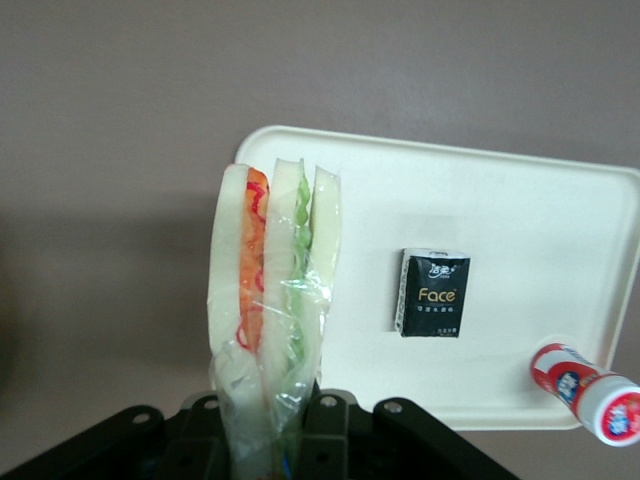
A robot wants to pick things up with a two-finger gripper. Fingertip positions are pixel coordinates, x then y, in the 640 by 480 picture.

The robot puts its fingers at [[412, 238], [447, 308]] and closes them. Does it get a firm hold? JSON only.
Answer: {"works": false, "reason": "finger_hits_object"}

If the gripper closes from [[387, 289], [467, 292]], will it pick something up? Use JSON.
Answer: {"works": true}

